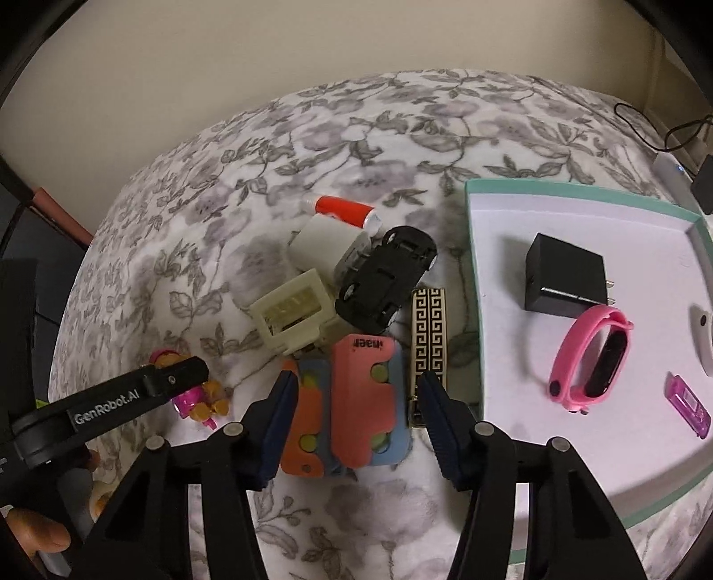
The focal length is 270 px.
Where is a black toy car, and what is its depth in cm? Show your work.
Position in the image: (388, 277)
Opposite edges: (364, 260), (410, 296)
Size in the image = sqrt((410 - 364)^2 + (296 - 260)^2) = 58 px
Physical size: about 3.5 cm
Depth = focal length * physical size / size in the image = 270 * 3.5 / 58 = 16.3 cm
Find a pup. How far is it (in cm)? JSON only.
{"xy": [196, 397], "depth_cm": 15.1}
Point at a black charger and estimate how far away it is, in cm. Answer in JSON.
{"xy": [564, 283], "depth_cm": 11.7}
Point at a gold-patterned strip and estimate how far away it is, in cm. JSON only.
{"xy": [428, 339], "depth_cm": 14.7}
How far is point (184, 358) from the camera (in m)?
0.157
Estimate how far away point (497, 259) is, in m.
0.163
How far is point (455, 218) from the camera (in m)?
0.186
